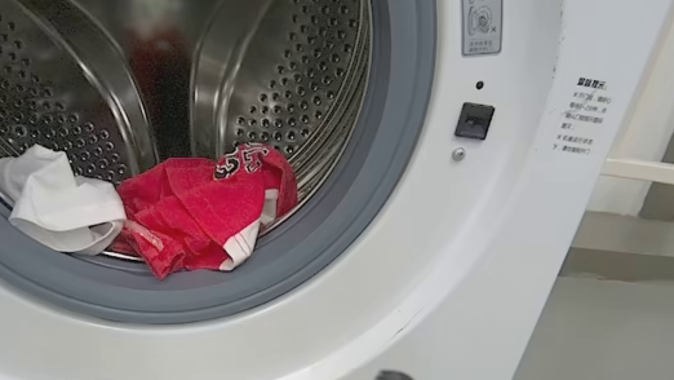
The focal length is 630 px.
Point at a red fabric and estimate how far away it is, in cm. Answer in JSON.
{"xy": [194, 200], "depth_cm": 45.2}
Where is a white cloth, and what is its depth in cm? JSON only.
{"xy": [67, 207], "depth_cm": 43.6}
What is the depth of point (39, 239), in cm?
43.1
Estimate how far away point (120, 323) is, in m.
0.424
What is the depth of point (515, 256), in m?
0.418
